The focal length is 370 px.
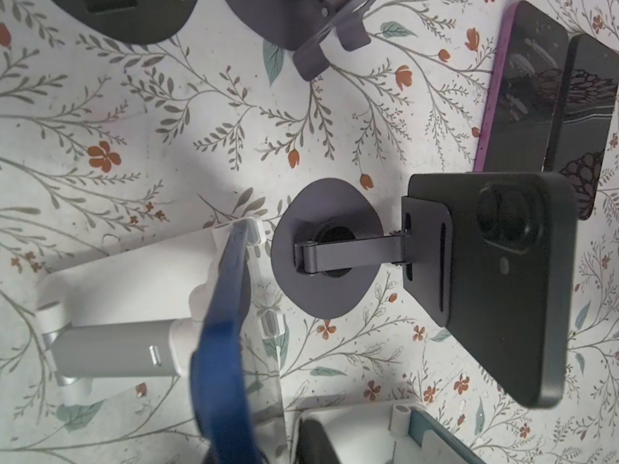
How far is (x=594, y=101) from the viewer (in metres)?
0.361

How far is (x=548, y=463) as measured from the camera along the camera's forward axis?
0.392 m

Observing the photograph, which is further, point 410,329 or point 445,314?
point 410,329

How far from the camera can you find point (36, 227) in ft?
0.543

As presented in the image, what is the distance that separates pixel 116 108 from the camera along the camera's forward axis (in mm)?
179

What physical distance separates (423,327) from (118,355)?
22.4 centimetres

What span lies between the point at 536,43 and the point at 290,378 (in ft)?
1.016

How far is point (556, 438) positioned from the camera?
39.5cm

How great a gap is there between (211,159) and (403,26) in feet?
0.537

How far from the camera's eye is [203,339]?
6.8 cm

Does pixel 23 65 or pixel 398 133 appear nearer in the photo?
pixel 23 65

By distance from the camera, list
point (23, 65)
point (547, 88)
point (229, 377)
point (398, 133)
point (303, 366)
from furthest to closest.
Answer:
point (547, 88)
point (398, 133)
point (303, 366)
point (23, 65)
point (229, 377)

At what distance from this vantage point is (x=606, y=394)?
43.5cm

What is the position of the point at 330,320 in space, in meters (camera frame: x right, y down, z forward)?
(0.012, 0.056, 0.252)

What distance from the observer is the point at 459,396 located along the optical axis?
320 mm

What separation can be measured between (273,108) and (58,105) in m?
0.112

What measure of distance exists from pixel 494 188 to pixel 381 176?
12.9 centimetres

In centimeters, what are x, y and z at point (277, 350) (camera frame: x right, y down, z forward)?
(-2.2, 7.1, 23.4)

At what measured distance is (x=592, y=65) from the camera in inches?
13.97

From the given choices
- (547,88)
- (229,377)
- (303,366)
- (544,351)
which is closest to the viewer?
(229,377)

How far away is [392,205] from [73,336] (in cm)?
20.8

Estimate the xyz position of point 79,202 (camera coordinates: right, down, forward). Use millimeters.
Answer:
(-115, -14, 174)

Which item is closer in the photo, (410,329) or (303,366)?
(303,366)
